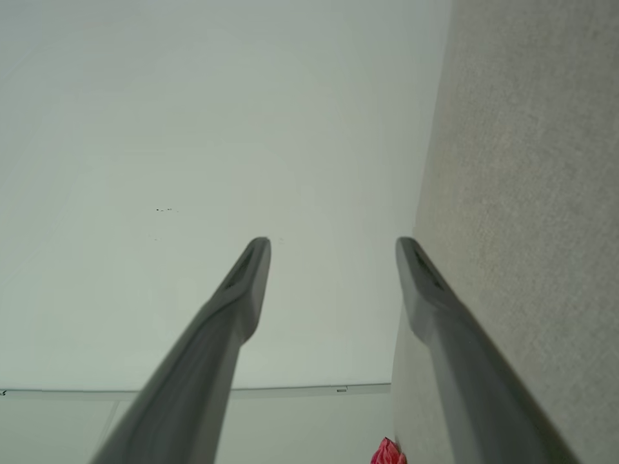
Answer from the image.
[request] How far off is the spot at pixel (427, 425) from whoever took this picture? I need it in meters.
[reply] 0.353
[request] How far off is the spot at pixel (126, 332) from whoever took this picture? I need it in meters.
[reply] 0.863
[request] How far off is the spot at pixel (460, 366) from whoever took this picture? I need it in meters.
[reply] 0.063
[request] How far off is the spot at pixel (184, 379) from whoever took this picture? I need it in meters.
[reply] 0.064
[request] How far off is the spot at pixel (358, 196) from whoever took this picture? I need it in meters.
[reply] 0.661
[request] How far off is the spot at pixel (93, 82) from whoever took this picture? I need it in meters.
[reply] 0.568
